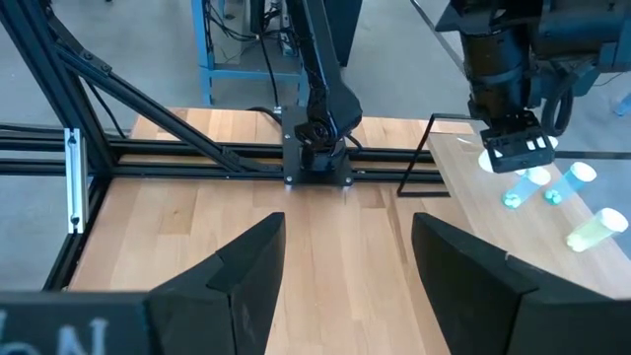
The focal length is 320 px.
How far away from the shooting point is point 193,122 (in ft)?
2.130

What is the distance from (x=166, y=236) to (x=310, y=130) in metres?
0.277

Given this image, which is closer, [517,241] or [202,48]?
[517,241]

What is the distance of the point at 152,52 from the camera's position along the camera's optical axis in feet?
7.406

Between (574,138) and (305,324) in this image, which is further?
(574,138)

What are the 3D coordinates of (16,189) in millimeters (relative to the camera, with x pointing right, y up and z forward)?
(-1287, -68, 1348)

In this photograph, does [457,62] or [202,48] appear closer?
[202,48]

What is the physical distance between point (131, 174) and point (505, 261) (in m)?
0.585

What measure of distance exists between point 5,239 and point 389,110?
6.968 ft

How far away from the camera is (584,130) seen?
8.003 ft

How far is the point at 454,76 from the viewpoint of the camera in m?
2.679

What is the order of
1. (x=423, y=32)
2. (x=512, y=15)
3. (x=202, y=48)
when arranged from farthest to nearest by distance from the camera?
1. (x=423, y=32)
2. (x=202, y=48)
3. (x=512, y=15)

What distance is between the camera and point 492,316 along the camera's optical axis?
6.4 cm

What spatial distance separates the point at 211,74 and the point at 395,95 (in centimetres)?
132.4

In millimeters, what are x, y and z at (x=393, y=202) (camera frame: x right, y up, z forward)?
(149, -52, 586)

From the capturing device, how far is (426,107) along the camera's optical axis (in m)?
2.316

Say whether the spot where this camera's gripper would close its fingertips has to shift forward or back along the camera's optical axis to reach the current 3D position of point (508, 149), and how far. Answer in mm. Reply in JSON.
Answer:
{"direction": "forward", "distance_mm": 216}

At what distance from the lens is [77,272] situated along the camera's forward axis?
0.429 metres

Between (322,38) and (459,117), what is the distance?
23.6 centimetres

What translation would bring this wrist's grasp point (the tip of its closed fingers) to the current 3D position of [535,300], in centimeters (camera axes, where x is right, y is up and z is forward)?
(2.8, -0.3, -5.5)

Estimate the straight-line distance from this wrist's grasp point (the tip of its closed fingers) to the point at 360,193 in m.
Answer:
0.486

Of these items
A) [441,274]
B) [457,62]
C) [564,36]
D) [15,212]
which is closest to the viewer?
[441,274]

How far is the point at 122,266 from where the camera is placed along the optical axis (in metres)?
0.442

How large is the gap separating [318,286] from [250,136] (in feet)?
1.088

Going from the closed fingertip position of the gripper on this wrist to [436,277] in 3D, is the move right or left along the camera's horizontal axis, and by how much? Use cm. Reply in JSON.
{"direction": "right", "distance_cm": 2.3}

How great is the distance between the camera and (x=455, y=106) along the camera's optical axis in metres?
2.399

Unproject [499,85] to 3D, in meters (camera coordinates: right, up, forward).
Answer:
(0.191, 0.091, 0.321)
